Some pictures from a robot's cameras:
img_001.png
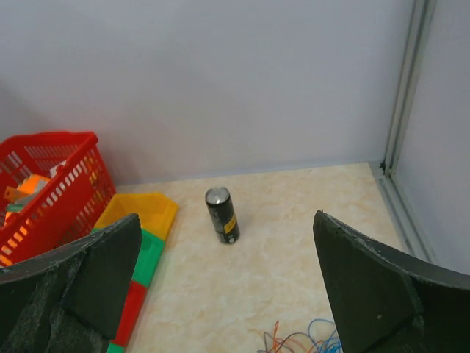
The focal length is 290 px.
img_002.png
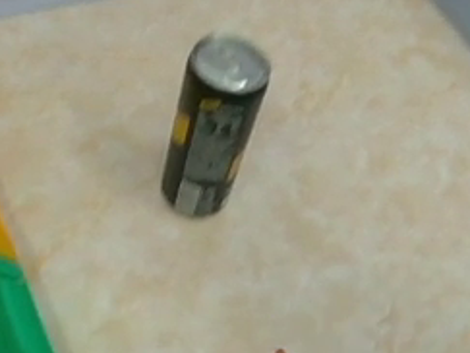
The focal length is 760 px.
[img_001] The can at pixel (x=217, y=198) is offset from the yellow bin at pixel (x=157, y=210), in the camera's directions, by 7 inches right, 2 inches up and 8 inches back.
